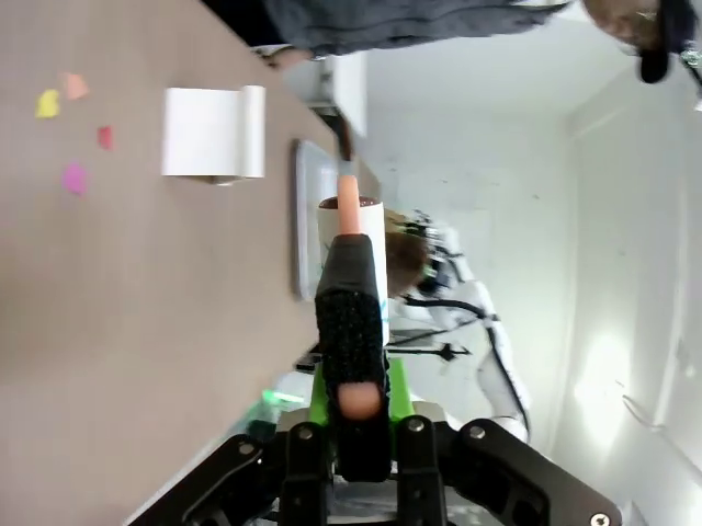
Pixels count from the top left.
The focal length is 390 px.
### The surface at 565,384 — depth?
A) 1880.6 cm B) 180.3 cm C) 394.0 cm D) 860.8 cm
C) 394.0 cm

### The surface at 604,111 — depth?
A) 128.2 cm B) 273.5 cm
B) 273.5 cm

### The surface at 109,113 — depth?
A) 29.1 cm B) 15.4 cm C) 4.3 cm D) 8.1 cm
A) 29.1 cm

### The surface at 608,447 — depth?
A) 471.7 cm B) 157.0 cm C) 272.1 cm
C) 272.1 cm

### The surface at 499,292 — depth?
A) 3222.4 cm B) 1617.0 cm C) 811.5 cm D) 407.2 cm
D) 407.2 cm

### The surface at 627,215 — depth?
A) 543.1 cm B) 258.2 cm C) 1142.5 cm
B) 258.2 cm

